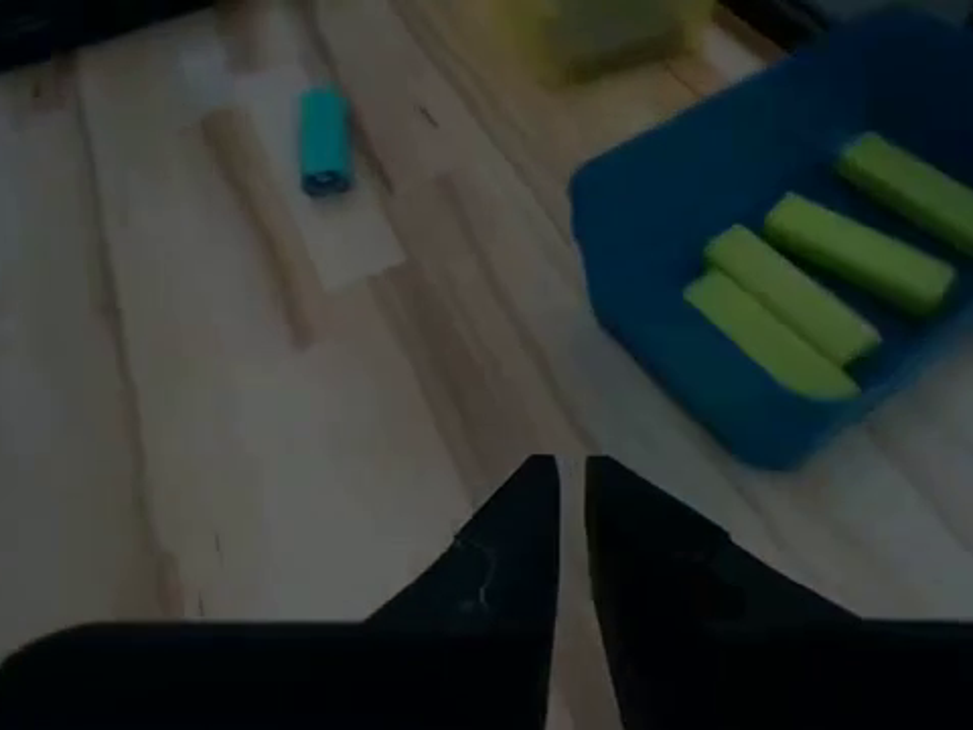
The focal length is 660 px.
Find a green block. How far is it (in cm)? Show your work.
Location: (836, 331)
Opposite edges: (718, 236), (864, 353)
Apparent size = √((864 − 718)² + (353 − 236)²) = 187 px
Actual size ≈ 7.5 cm
Distance from the camera = focal length × actual size / apparent size = 660 × 7.5 / 187 = 26.5 cm
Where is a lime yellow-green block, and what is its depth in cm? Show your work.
Location: (939, 203)
Opposite edges: (911, 220), (939, 170)
Apparent size = √((939 − 911)² + (220 − 170)²) = 57 px
Actual size ≈ 2.6 cm
Distance from the camera = focal length × actual size / apparent size = 660 × 2.6 / 57 = 30.1 cm
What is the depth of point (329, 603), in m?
0.231
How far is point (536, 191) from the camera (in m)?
0.334
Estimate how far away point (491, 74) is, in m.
0.394
